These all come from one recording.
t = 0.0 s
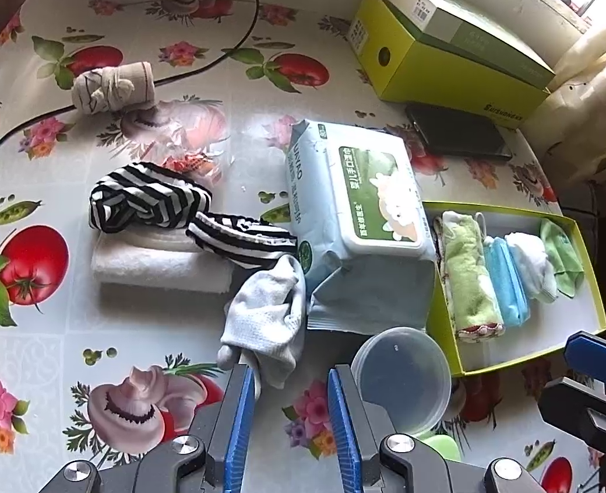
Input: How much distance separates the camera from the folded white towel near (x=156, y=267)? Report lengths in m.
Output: 0.227
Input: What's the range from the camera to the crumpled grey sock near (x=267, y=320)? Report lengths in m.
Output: 0.205
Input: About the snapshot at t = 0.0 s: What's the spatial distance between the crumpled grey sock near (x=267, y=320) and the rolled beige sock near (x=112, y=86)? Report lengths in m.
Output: 0.250
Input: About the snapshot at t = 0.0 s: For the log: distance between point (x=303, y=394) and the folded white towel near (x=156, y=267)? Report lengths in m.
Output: 0.136
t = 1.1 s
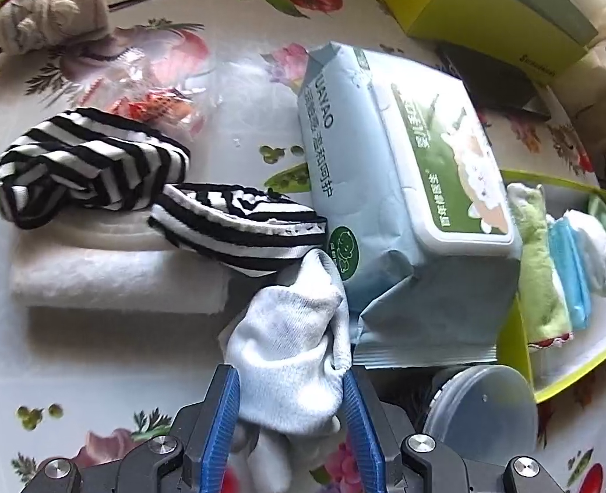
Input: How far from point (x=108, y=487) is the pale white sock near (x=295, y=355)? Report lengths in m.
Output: 0.076
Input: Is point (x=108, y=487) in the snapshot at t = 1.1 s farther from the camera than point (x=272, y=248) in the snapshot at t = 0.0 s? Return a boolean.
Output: False
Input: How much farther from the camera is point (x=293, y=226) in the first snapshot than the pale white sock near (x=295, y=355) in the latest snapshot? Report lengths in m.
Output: 0.158
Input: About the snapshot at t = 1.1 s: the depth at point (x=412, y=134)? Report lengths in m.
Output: 0.148
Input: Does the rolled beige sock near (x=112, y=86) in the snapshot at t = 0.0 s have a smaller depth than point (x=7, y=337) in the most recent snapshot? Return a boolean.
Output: False
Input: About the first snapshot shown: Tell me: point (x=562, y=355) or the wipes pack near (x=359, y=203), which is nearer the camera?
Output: wipes pack near (x=359, y=203)
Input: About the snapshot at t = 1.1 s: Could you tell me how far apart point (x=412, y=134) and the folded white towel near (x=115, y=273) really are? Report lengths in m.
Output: 0.139
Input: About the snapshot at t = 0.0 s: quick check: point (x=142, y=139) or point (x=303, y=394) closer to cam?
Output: point (x=303, y=394)
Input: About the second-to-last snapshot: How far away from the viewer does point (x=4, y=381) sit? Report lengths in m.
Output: 0.179
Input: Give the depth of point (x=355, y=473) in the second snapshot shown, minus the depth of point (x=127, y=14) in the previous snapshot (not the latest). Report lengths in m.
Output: -0.218
